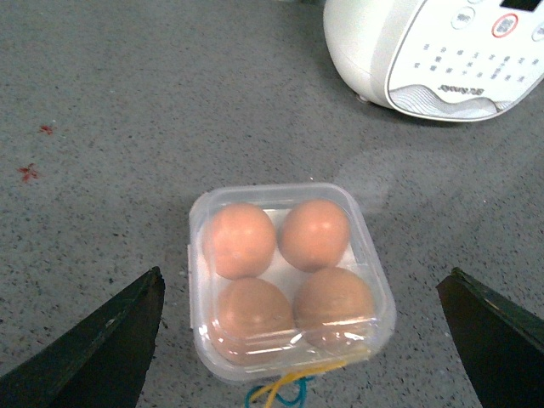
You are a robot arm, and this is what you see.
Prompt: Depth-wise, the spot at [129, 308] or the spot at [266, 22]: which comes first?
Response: spot at [129, 308]

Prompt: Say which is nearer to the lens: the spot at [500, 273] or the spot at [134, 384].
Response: spot at [134, 384]

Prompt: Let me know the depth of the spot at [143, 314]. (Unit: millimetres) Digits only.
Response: 85

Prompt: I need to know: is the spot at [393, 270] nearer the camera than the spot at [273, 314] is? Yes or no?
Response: no

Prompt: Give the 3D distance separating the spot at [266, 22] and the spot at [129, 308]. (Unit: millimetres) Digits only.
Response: 460

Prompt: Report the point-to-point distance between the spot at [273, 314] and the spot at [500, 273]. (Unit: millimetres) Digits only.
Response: 207

